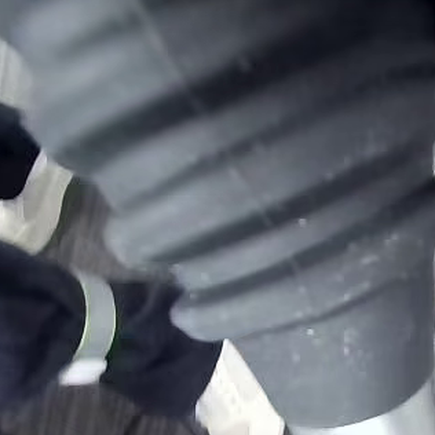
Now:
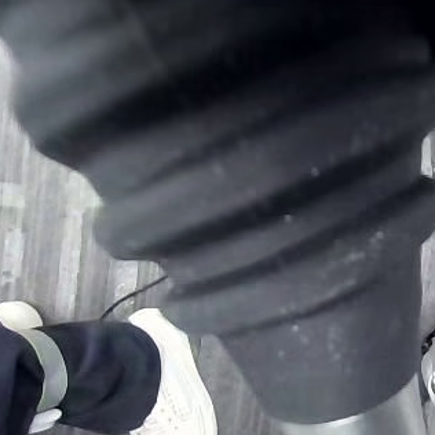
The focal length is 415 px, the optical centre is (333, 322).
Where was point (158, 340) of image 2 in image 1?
hidden
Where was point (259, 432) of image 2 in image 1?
hidden
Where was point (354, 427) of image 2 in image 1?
moved
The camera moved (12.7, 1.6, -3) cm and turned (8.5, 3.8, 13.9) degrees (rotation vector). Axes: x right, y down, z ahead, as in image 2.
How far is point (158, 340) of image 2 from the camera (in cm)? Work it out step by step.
Same point in image 1: hidden, so can't triangulate
Depth ≈ 64.8 cm
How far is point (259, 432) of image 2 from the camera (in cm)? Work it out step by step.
Same point in image 1: hidden, so can't triangulate
Depth ≈ 64.5 cm
